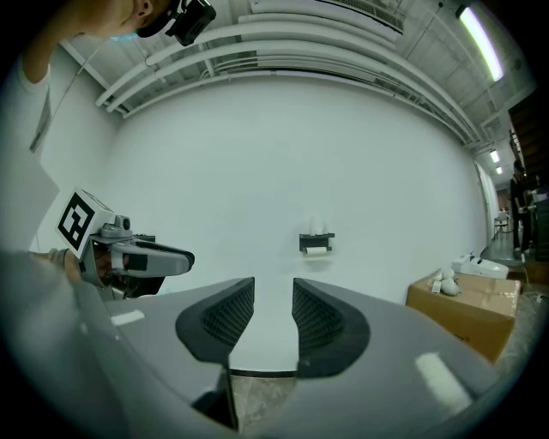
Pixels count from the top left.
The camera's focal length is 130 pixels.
Of the holder near <317, 242> and pixel <250, 112>, the one in front from the camera's view is the holder near <317, 242>.
Of pixel <187, 127> and pixel <322, 238>, the one in front from the camera's view is pixel <322, 238>.
Along the camera's viewing axis, pixel <299, 190> is 716 millimeters out.
